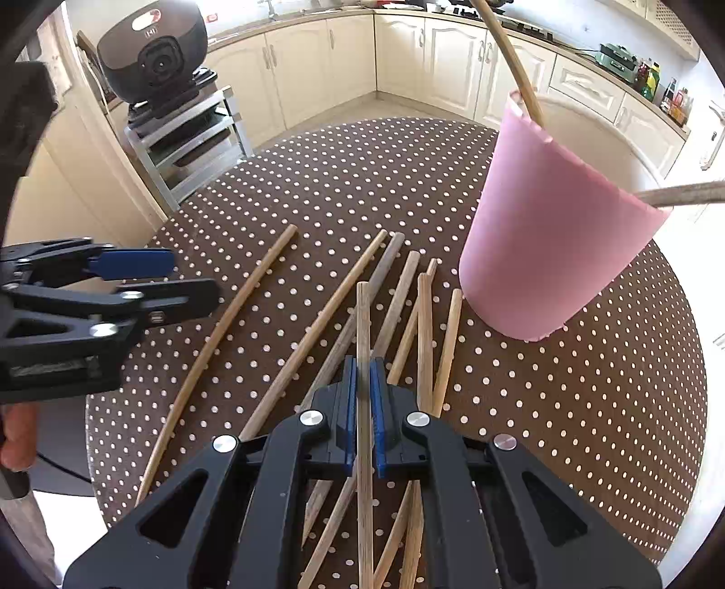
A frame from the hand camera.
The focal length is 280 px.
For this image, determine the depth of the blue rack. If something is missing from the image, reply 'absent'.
absent

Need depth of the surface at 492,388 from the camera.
About 12.6 centimeters from the camera.

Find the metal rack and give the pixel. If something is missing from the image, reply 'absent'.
190,136

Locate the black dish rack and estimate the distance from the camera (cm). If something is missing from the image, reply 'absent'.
absent

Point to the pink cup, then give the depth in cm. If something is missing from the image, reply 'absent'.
553,227, 8.1 centimeters

